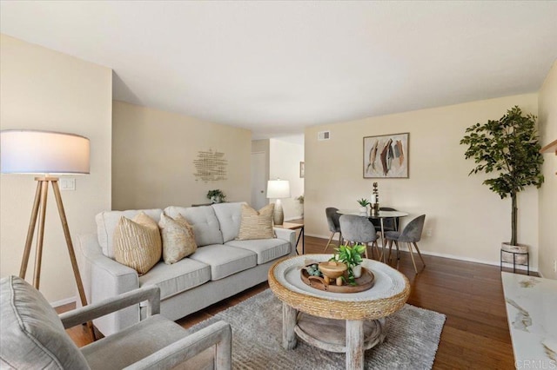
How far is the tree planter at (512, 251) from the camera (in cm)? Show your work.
Endpoints: (501, 253), (528, 253)
True span ≈ 33.9 cm
Span in the image = 528 - 501 = 27 px
Focal length ≈ 260 px
Distance from the camera = focal length × true span / span in the image = 260 × 33.9 / 27 = 326.4 cm
